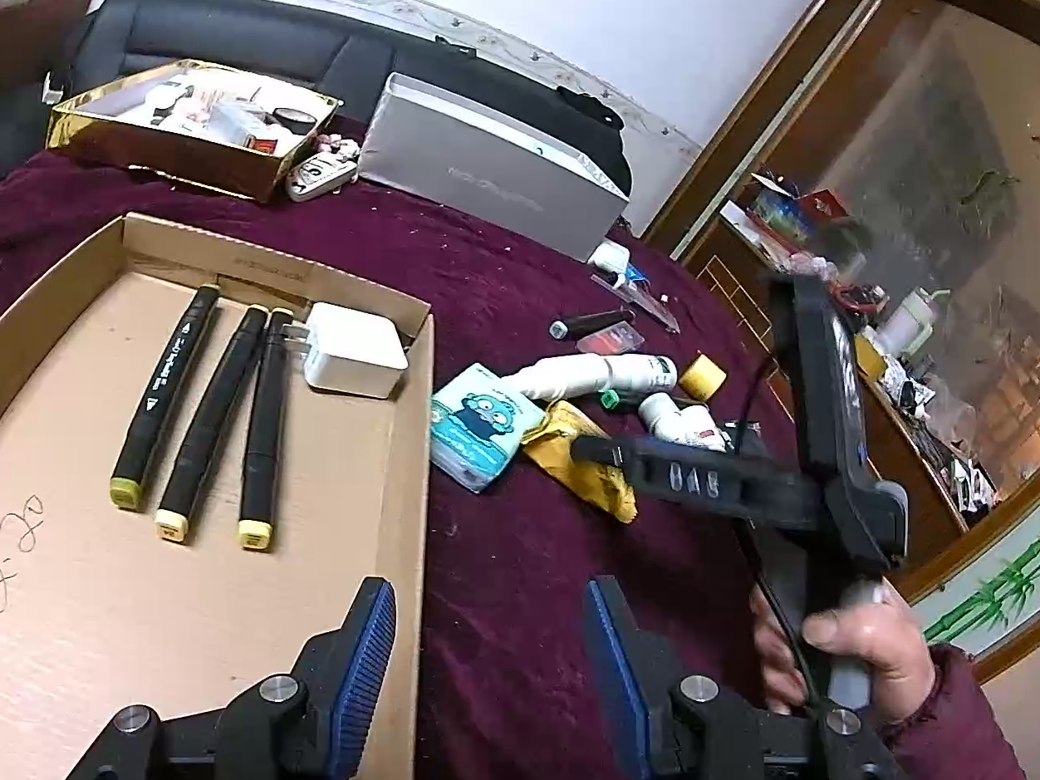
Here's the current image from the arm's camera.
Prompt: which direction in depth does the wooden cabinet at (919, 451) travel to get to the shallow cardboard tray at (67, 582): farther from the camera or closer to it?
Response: closer

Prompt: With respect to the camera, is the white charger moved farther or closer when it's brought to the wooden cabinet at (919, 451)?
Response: farther

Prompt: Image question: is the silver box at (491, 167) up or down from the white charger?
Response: up

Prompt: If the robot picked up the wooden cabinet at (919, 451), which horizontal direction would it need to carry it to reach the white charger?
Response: left

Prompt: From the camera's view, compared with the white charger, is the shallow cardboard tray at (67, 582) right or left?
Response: left

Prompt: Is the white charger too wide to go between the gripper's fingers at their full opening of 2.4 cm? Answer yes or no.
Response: yes

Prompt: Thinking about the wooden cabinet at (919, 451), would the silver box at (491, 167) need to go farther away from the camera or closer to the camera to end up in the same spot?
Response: farther

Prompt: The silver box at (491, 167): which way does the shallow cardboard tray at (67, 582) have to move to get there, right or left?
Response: right

